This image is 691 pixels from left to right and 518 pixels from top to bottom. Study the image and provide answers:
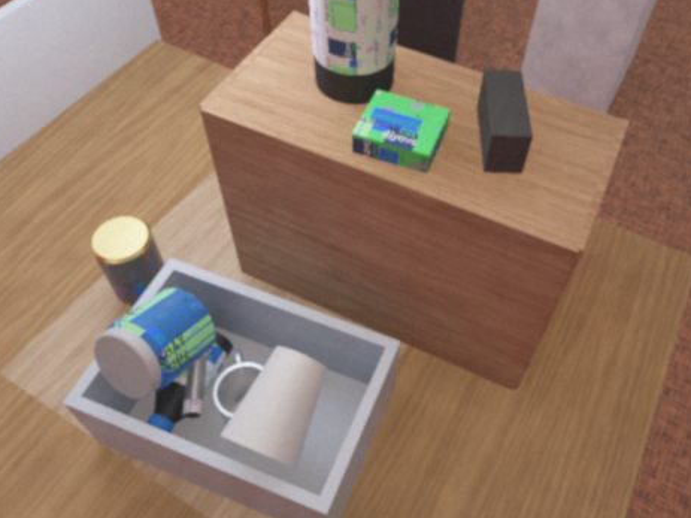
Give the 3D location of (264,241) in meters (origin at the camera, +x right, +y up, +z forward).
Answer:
(-0.102, 0.023, 0.835)

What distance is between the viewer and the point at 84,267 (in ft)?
3.103

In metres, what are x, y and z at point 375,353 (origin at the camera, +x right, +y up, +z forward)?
(0.036, -0.109, 0.750)

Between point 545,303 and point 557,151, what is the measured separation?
0.519 ft

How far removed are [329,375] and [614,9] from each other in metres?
1.413

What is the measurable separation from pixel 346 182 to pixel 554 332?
0.397m

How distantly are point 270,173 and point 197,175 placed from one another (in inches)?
14.47

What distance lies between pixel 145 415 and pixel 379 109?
0.470 metres

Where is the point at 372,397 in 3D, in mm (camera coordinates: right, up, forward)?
(30, -148, 693)

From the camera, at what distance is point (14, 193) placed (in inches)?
40.52

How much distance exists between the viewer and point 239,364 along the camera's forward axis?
752 millimetres

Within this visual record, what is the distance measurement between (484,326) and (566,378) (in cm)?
17.6

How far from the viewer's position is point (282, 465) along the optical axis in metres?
0.772

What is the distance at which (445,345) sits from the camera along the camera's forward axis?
2.677ft

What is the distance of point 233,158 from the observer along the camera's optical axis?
728mm

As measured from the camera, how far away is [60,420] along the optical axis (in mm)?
816

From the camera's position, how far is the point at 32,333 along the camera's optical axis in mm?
886

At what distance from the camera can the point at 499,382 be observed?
0.822 meters
